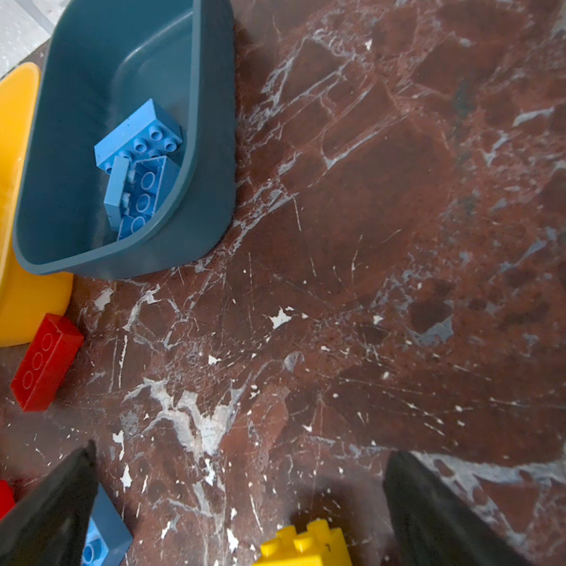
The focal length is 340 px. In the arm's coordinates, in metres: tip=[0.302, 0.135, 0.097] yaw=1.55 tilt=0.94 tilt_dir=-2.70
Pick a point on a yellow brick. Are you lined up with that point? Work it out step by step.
Yellow brick: pixel (305, 546)
Spot straight below the gripper: (328, 435)
Offset right in the picture ≈ -0.004 m
Offset up in the picture ≈ -0.036 m
Picture right, in the arm's axes = (cos(yaw), sin(yaw)) = (cos(1.55), sin(1.55)) = (0.021, 1.000)
Picture up, in the arm's axes = (-sin(yaw), cos(yaw)) = (-1.000, 0.021)
Move = offset right × picture right + offset up × picture up = -0.004 × (0.021, 1.000) + (-0.036) × (-1.000, 0.021) = (0.036, -0.005) m
Goal = tip + move = (0.302, 0.135) + (0.036, -0.005) = (0.338, 0.130) m
Length of the move = √(0.036² + (-0.005)²) = 0.036 m
Lined up (within 0.02 m)? 0.036 ≥ 0.02, so no
